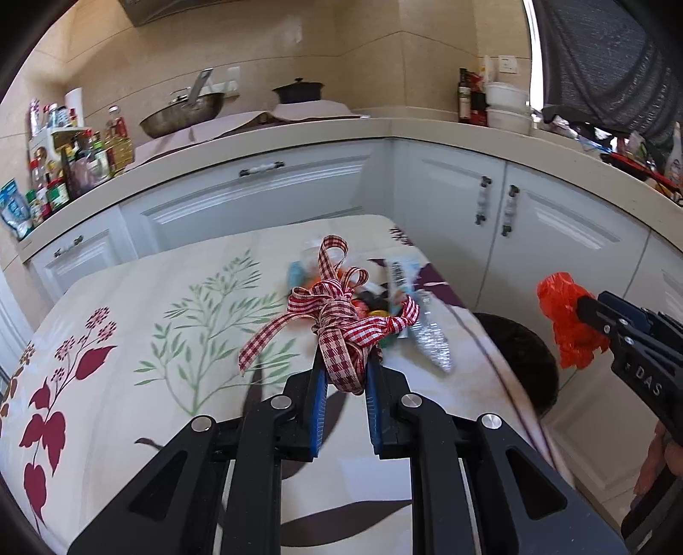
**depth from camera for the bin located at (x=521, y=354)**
roughly 0.436 m

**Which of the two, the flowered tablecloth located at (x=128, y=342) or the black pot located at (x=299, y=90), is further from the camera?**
the black pot

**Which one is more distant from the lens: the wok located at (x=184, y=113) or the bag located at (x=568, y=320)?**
the wok

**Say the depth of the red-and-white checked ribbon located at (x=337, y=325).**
roughly 0.113 m

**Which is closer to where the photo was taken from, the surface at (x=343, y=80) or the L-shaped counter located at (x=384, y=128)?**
the L-shaped counter located at (x=384, y=128)

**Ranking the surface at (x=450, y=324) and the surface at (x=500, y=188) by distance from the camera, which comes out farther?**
the surface at (x=500, y=188)

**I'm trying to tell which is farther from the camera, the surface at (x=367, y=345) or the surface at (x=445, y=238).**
the surface at (x=445, y=238)

